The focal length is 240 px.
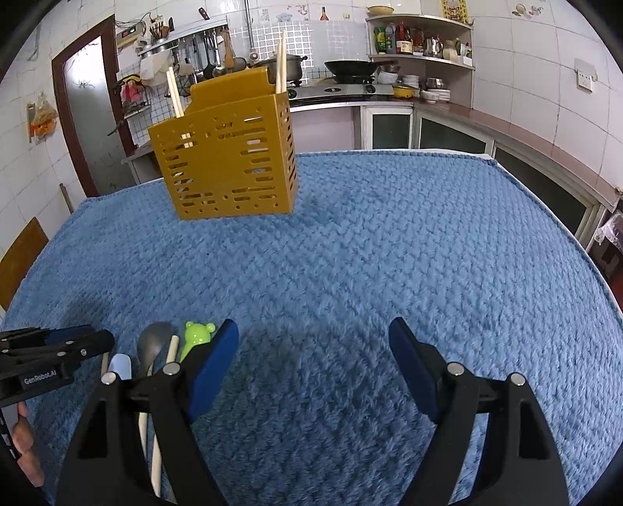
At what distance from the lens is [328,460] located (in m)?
0.09

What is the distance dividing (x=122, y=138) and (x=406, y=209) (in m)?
1.88

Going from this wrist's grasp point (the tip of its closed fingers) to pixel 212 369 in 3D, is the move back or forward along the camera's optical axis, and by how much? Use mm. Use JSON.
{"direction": "back", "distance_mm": 49}

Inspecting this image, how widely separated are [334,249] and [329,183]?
0.435ft

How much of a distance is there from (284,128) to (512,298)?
26.8cm

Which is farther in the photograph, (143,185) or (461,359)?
(143,185)

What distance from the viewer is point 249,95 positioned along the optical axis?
0.24 metres

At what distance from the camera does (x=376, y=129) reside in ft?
3.61

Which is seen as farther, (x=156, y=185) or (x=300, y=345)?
(x=156, y=185)

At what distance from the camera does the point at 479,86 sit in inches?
38.40

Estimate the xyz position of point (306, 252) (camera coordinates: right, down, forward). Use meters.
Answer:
(-0.005, -0.003, 0.212)

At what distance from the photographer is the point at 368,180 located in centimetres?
30.7

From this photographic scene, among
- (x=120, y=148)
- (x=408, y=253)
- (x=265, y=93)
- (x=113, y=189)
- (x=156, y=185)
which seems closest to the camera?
(x=408, y=253)

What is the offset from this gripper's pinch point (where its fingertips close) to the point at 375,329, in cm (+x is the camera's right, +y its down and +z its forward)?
(4.1, 1.3, 2.1)

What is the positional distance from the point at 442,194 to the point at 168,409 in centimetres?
33.3

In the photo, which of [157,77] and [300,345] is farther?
[157,77]

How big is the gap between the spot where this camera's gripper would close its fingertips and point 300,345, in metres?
0.03

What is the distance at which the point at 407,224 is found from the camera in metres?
0.23

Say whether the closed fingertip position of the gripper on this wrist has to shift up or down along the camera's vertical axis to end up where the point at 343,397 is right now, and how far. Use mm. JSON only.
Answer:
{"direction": "down", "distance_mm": 45}

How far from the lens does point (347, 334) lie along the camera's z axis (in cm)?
15.0

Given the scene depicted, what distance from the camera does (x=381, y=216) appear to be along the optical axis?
0.805ft

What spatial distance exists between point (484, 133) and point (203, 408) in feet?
3.58

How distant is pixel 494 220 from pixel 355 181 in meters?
0.19

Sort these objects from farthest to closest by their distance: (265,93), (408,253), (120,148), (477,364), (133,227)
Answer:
(120,148), (133,227), (265,93), (408,253), (477,364)

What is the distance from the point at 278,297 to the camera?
0.18 meters

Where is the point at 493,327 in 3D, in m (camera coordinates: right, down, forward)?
(0.134, 0.053, 0.134)

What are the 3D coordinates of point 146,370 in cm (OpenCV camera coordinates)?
(-12.1, 8.4, 12.9)
